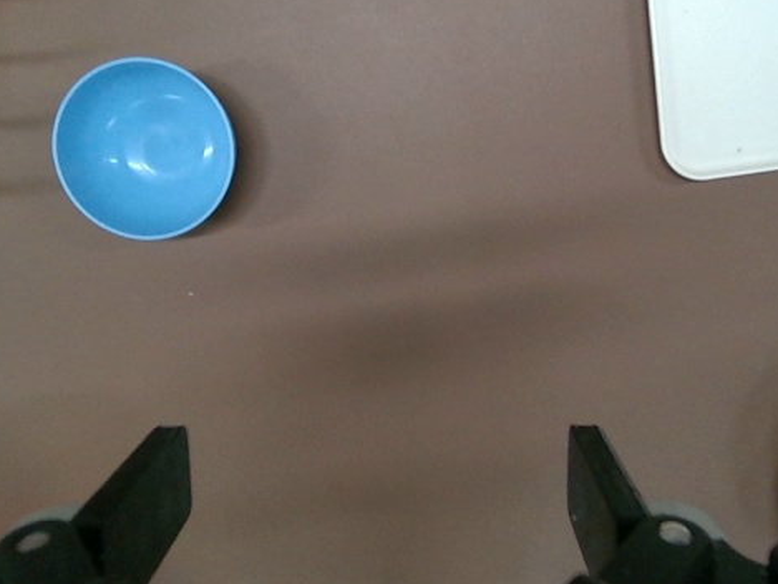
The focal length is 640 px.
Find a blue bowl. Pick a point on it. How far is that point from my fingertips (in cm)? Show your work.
Where the fingertips would meet: at (381, 439), depth ≈ 16.4 cm
Blue bowl: at (141, 138), depth ≈ 51.1 cm
Ahead = object depth - fingertip depth = 51.1 - 16.4 = 34.7 cm
Right of the fingertips ≈ -21.3 cm
Down from the fingertips ≈ -10.9 cm
Total distance = √(ahead² + right² + down²) = √(34.7² + (-21.3)² + (-10.9)²) = 42.1 cm
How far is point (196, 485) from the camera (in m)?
0.561
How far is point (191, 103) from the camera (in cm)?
50.0
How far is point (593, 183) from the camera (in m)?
0.526
